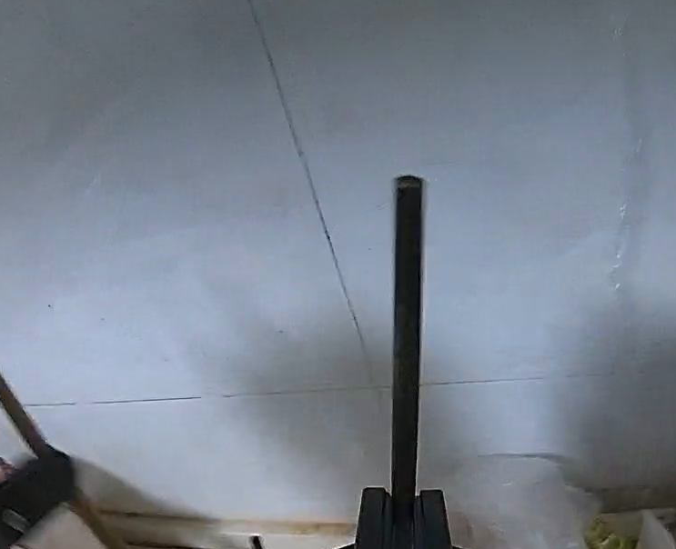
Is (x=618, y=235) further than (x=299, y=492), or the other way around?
(x=299, y=492)

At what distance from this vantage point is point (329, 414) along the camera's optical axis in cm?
35.2

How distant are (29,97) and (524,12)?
0.22 meters

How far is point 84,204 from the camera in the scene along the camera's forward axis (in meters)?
0.27

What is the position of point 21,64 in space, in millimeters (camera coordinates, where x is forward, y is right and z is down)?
(219, -148, -102)

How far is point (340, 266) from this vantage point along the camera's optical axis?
273 mm

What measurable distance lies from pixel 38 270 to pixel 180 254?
10.1cm

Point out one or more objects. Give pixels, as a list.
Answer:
- black chopstick [408,336]

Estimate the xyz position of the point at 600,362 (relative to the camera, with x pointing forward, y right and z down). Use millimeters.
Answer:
(287, 147, 47)

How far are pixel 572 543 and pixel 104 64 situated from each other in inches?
13.83

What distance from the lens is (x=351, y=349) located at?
0.31m

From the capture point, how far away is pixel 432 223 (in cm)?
24.9

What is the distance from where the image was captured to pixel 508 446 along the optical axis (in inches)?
13.67

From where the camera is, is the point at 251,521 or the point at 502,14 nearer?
the point at 502,14

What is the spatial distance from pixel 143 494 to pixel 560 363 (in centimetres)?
39.3

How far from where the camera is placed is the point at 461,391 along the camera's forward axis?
0.32 meters

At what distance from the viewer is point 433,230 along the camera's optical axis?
0.824 feet
